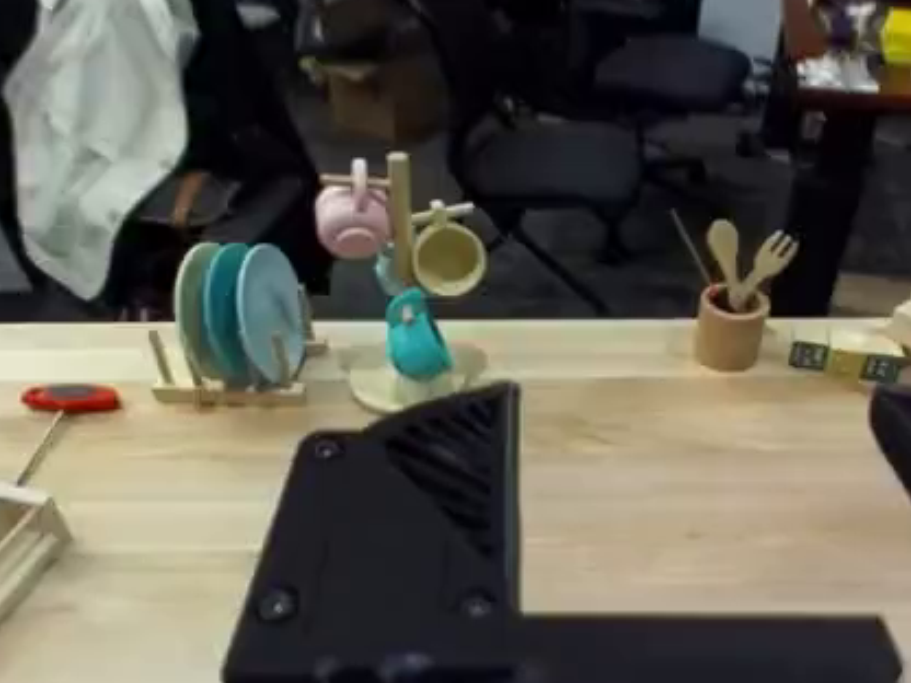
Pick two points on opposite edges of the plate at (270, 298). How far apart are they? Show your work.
Actual size ≈ 11.4 cm
Edges: (261, 246), (278, 381)
Size in the image = √((278 − 261)² + (381 − 246)²) = 136 px
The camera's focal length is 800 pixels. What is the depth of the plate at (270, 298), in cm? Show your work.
Distance = focal length × actual size ÷ size in the image = 800 × 11.4 ÷ 136 = 67.1 cm
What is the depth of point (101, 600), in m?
0.53
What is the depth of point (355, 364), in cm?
72.4
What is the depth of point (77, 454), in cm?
63.9
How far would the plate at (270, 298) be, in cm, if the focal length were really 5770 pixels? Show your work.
Distance = focal length × actual size ÷ size in the image = 5770 × 11.4 ÷ 136 = 483.7 cm
